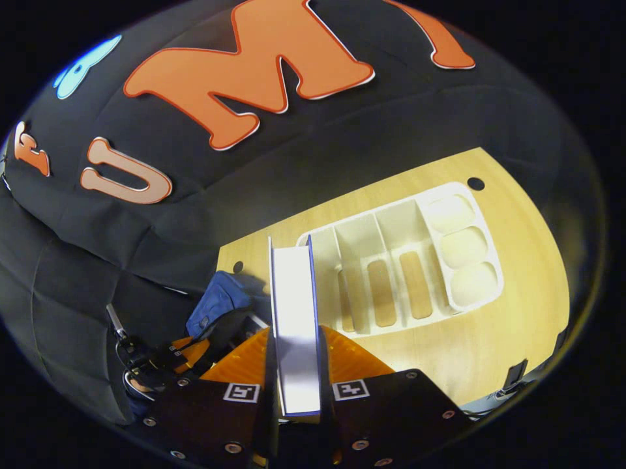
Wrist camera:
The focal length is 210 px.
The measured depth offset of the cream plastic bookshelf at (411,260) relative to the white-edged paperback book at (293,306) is thirty-four centimetres.
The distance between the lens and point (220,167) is forty-five centimetres.
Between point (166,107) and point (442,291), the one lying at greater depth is point (442,291).
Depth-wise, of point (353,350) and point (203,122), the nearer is point (353,350).
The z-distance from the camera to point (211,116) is thirty centimetres.
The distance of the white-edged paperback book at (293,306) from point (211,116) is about thirty-nine centimetres.
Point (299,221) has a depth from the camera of seventy-two centimetres.
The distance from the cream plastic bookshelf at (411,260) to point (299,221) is forty centimetres.
